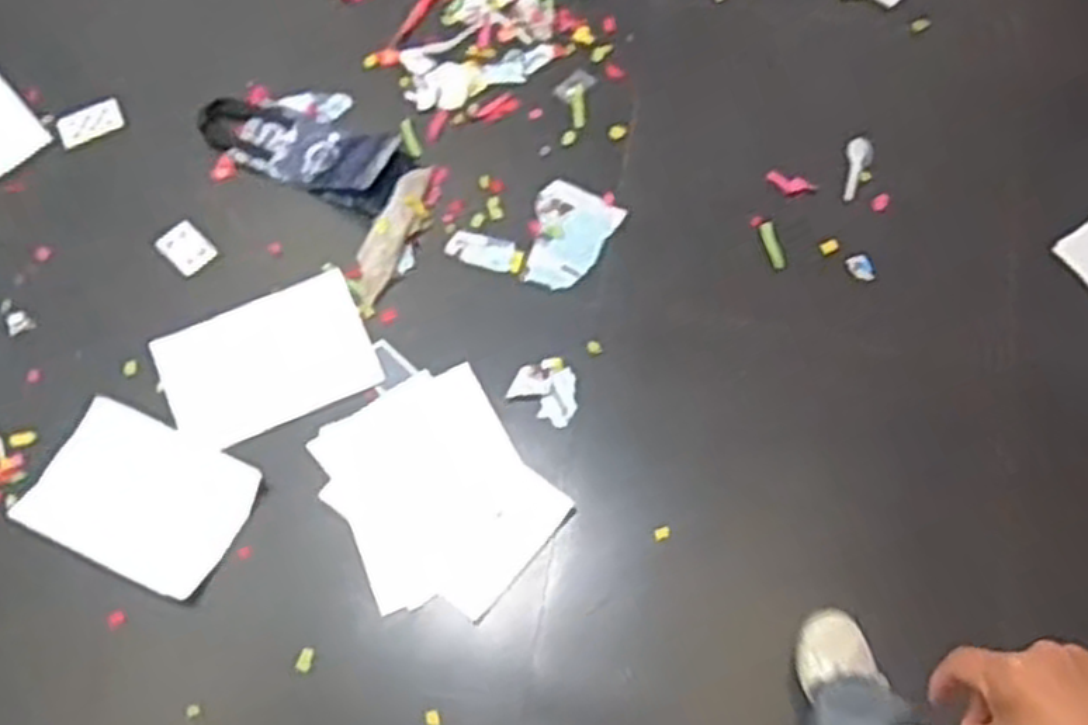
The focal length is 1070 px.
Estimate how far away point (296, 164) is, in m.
1.598
